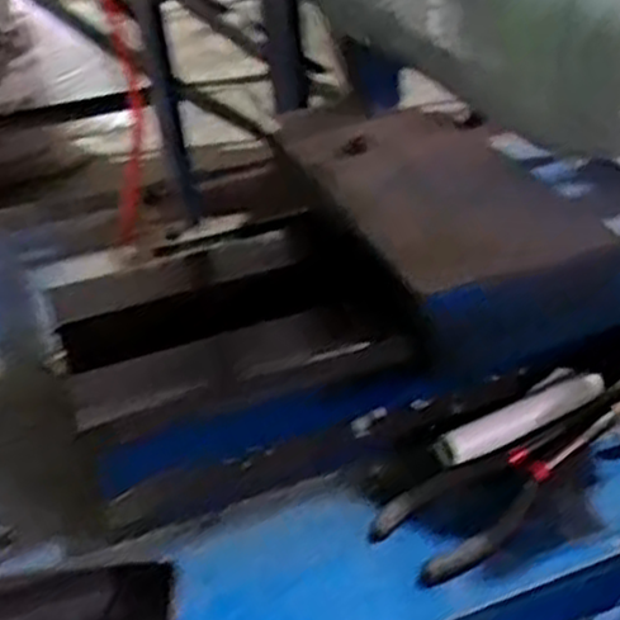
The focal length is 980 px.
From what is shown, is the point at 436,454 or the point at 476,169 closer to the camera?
the point at 436,454

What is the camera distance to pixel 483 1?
17.59 inches

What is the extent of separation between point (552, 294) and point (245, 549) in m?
0.234

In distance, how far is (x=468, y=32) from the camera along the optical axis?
0.464 m

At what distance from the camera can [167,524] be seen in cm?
56.6

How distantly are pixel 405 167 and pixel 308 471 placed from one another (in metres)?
0.225

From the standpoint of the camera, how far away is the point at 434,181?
25.65 inches

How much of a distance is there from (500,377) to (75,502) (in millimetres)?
268

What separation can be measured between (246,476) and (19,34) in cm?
199.6

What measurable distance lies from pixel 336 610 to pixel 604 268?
0.249 m

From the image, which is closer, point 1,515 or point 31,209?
point 1,515

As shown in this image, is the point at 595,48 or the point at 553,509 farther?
the point at 553,509

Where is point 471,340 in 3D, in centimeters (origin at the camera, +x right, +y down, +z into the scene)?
(9.7, 1.8, 58.8)

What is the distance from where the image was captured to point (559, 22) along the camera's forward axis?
40.8 centimetres

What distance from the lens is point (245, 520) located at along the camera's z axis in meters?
0.561

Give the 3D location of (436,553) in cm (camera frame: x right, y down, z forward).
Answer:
(6.8, 13.1, 52.6)

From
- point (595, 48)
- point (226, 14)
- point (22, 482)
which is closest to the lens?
point (595, 48)

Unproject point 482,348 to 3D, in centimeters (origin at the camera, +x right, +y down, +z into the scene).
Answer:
(10.6, 2.3, 60.0)

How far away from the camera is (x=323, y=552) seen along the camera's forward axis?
531 mm

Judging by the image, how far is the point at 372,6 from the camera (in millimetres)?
577

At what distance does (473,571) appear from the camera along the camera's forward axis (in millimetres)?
521

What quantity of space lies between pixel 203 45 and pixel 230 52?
0.067m

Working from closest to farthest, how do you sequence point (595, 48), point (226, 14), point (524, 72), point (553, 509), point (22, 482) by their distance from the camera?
point (595, 48) < point (524, 72) < point (553, 509) < point (22, 482) < point (226, 14)
